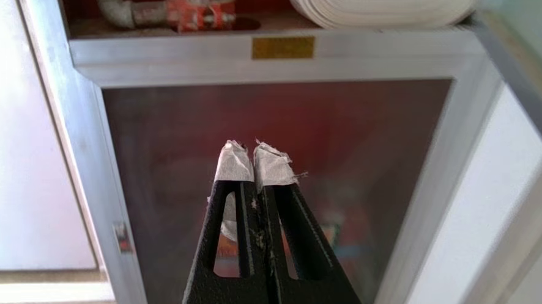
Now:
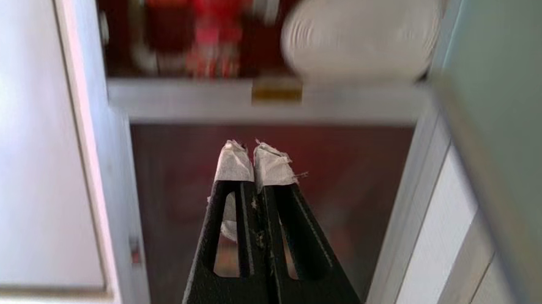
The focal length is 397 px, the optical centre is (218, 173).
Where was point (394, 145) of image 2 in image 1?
[426, 101]
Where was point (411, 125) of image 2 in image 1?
[447, 77]
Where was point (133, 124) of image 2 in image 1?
[107, 92]
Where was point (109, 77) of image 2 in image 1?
[71, 35]
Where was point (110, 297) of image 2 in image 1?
[103, 277]
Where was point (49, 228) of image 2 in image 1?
[29, 209]
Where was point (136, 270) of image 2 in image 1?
[125, 257]
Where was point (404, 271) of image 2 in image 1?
[426, 246]
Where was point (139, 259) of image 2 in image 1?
[129, 246]
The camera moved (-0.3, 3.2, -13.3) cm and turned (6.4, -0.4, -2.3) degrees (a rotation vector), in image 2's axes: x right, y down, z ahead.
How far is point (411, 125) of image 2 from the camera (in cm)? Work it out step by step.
In image 1: (447, 77)
Lens distortion: small
Without the rotation = (447, 77) rotated by (-6.4, 0.4, 2.3) degrees = (449, 132)
Parallax in x = 449 − 411 = 38 px
Pixels from centre = 449 − 218 = 231 px
Depth = (focal length × move right − pixels from centre × move ahead) / parallax = (397 × (-0.3) − 231 × (-13.3)) / 38 = (-119.1 − (-3072.3)) / 38 = 2953.2 / 38 = 77.7 cm
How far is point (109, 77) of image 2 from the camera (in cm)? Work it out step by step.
In image 1: (71, 35)
Lens distortion: small
Without the rotation = (71, 35) rotated by (-6.4, 0.4, 2.3) degrees = (83, 78)
Parallax in x = 83 − 109 = -26 px
Pixels from centre = 83 − 218 = -135 px
Depth = (focal length × move right − pixels from centre × move ahead) / parallax = (397 × (-0.3) − (-135) × (-13.3)) / (-26) = (-119.1 − 1795.5) / (-26) = -1914.6 / (-26) = 73.6 cm
